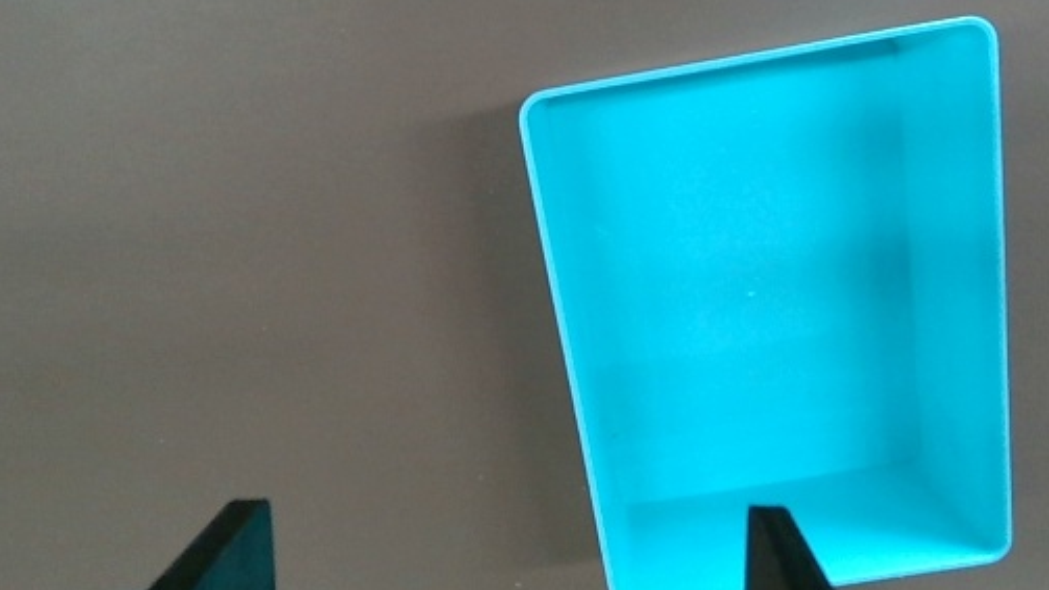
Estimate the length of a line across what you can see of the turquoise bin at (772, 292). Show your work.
True span ≈ 32.5 cm
Edges: (754, 54), (836, 584)
Span in pixels = √((836 - 754)² + (584 - 54)²) = 536 px
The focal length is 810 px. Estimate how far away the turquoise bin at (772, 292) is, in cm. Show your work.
Distance from the camera = focal length · true span / span in pixels = 810 · 32.5 / 536 = 49.1 cm
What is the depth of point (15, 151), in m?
0.51
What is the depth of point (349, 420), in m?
0.55
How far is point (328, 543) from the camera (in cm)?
57.8
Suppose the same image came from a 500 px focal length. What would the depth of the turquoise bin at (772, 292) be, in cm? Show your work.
Distance from the camera = focal length · true span / span in pixels = 500 · 32.5 / 536 = 30.3 cm
